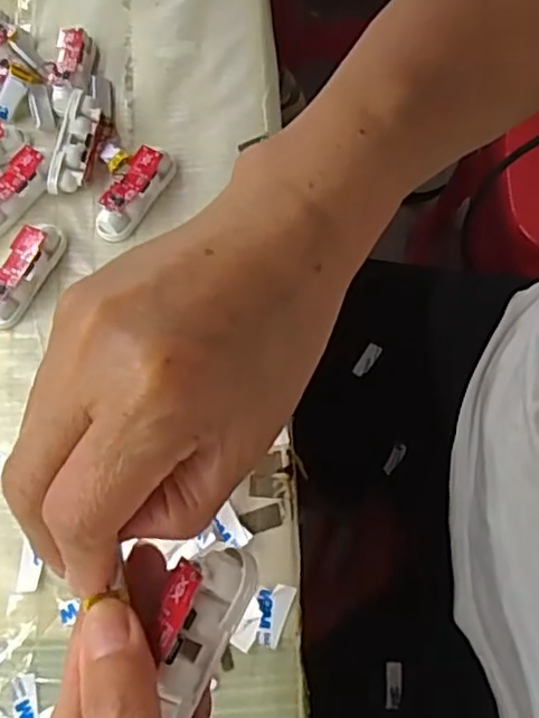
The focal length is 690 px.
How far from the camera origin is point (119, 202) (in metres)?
0.369

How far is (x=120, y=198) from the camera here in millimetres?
368

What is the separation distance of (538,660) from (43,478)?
298mm

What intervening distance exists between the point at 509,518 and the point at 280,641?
14.9 cm

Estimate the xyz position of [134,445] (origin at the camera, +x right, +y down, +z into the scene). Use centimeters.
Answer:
(-3.4, 2.1, 17.4)

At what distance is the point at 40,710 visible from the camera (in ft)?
1.009

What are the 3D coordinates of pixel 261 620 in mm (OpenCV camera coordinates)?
(-5, 113, 317)

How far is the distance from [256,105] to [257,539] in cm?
24.9

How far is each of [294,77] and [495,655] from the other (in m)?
1.068

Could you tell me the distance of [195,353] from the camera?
17.5 centimetres

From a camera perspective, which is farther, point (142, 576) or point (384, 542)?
point (384, 542)

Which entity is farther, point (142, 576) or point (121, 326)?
point (142, 576)

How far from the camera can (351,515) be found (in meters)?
0.694

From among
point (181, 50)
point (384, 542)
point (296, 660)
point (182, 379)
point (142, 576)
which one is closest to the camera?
point (182, 379)

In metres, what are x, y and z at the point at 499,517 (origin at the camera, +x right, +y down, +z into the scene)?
(0.125, 0.085, 0.396)

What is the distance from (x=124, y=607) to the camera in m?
0.214

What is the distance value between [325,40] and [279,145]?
3.793 feet

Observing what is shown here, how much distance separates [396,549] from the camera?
0.637m

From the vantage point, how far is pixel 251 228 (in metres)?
0.208

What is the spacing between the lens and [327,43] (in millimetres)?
1260

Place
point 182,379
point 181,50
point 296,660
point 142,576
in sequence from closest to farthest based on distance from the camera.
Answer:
point 182,379 < point 142,576 < point 296,660 < point 181,50

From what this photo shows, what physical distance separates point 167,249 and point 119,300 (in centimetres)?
2.9
